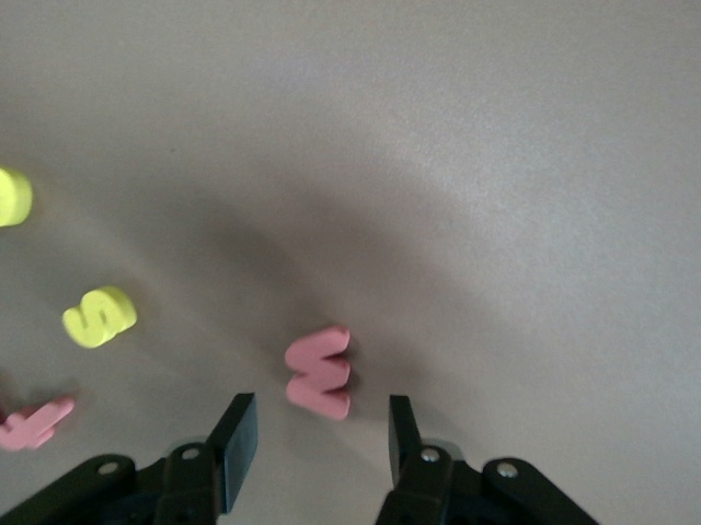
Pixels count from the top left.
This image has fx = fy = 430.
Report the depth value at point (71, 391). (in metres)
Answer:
0.184 m.
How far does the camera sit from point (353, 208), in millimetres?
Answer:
161 mm.
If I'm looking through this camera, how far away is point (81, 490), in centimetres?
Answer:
9.9 cm.
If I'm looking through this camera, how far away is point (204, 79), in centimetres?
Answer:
15.8 cm.
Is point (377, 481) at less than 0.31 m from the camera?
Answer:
Yep.
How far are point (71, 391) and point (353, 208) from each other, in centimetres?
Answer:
14.7 cm.
